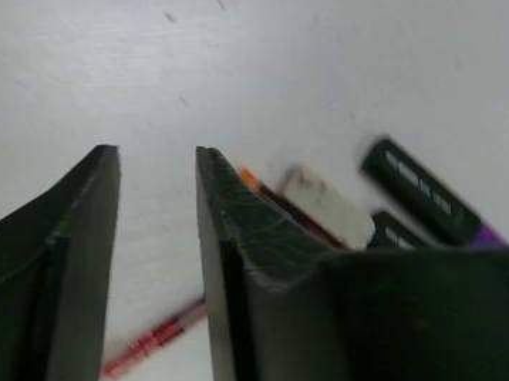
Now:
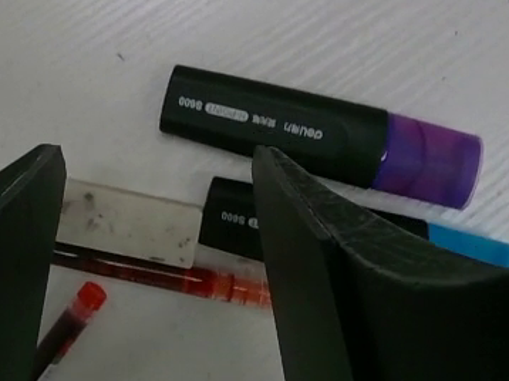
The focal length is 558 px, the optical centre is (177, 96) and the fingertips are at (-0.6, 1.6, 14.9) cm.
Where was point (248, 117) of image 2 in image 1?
[417, 181]
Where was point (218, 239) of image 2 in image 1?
[378, 244]
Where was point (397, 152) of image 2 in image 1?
[481, 239]
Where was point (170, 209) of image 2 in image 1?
[358, 214]
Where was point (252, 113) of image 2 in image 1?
[420, 179]
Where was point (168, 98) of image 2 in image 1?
[380, 151]
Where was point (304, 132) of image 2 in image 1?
[442, 204]
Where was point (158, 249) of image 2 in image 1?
[348, 234]
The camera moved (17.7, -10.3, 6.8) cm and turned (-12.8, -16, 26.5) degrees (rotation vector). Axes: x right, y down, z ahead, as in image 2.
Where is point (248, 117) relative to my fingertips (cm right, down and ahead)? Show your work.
Match in image 1: (417, 181)
Lens distortion: small
With the camera's turn undone = (417, 181) rotated by (12.8, 16, -26.5) degrees = (619, -117)
Parallax in x = 619 - 248 = 371 px
Pixels from centre = 619 - 177 = 442 px
Depth = (focal length × move right - pixels from centre × move ahead) / parallax = (558 × 17.7 - 442 × 6.8) / 371 = (9876.6 - 3005.6) / 371 = 6871 / 371 = 18.5 cm
Right of the camera = (x - centre x) × depth / focal length = (248 - 177) × 18.5 / 558 = 2.4 cm
Down from the camera = (y - centre y) × depth / focal length = (117 - 96) × 18.5 / 558 = 0.7 cm
From the fingertips = (right, down, depth) - fingertips = (2.4, 0.7, 18.5) - (-0.6, 1.6, 14.9) = (3.0, -0.9, 3.6) cm
Would the fingertips close on that exact spot? no
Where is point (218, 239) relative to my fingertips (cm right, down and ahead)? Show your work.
Match in image 1: (378, 244)
Lens distortion: small
With the camera's turn undone = (378, 244) rotated by (12.8, 16, -26.5) degrees = (594, -26)
Parallax in x = 594 - 218 = 376 px
Pixels from centre = 594 - 177 = 417 px
Depth = (focal length × move right - pixels from centre × move ahead) / parallax = (558 × 17.7 - 417 × 6.8) / 376 = (9876.6 - 2835.6) / 376 = 7041 / 376 = 18.7 cm
Right of the camera = (x - centre x) × depth / focal length = (218 - 177) × 18.7 / 558 = 1.4 cm
Down from the camera = (y - centre y) × depth / focal length = (239 - 96) × 18.7 / 558 = 4.8 cm
From the fingertips = (right, down, depth) - fingertips = (1.4, 4.8, 18.7) - (-0.6, 1.6, 14.9) = (2.0, 3.2, 3.8) cm
Would the fingertips close on that exact spot? no
